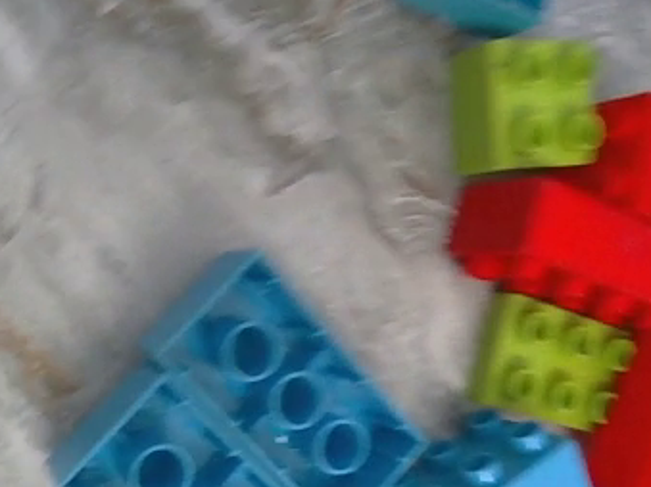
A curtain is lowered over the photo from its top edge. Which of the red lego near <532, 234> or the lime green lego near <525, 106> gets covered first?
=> the lime green lego
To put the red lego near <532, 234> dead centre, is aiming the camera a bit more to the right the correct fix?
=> yes
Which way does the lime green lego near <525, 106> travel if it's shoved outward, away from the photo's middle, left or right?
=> right
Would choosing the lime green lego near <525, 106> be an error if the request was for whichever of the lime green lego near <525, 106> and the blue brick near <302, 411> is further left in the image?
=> yes
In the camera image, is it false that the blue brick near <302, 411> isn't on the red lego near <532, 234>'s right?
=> no
